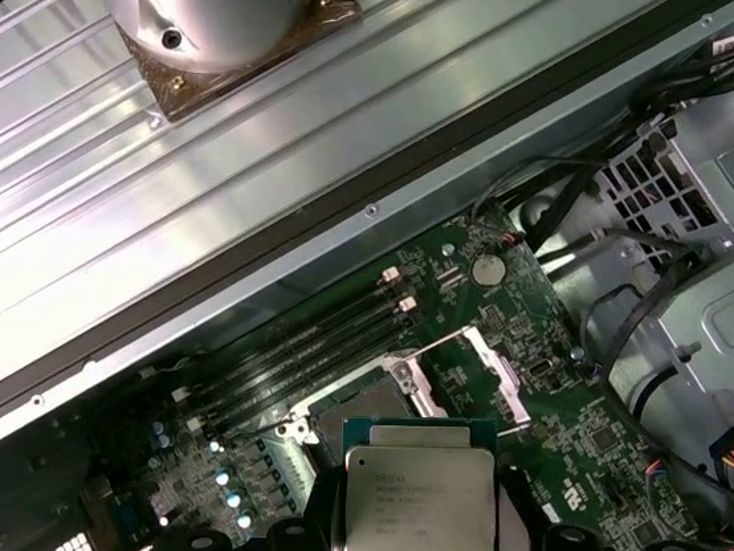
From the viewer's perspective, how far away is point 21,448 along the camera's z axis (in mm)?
239

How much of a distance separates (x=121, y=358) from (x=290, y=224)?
0.253 feet

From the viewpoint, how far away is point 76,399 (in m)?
0.192

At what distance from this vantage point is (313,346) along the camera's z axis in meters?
0.329

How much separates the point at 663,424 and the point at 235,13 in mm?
370

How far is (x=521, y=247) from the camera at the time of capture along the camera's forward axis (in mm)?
331

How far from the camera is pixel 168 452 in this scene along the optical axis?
0.328 metres

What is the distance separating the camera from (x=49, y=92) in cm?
38.0

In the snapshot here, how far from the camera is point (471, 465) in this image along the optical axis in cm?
14.5

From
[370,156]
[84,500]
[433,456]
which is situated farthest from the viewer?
[370,156]

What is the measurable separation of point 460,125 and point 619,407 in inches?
8.47

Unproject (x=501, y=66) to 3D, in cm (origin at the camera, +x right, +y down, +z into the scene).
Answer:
(9.2, -14.2, 35.8)

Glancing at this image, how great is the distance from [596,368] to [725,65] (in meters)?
0.164

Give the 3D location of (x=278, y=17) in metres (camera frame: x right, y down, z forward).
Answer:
(-0.058, -0.170, 0.345)

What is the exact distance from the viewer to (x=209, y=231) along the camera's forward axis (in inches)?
14.20

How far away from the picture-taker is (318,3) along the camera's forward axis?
1.196 feet

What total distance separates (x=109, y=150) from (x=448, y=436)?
1.088 ft

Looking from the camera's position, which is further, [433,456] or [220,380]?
[220,380]

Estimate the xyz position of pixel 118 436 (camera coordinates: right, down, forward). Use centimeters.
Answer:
(-15.9, 10.3, 33.0)

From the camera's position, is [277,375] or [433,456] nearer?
[433,456]

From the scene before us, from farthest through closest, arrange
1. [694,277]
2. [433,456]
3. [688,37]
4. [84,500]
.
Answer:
[84,500]
[694,277]
[688,37]
[433,456]

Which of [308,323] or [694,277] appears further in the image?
[308,323]

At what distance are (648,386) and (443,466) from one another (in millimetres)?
233
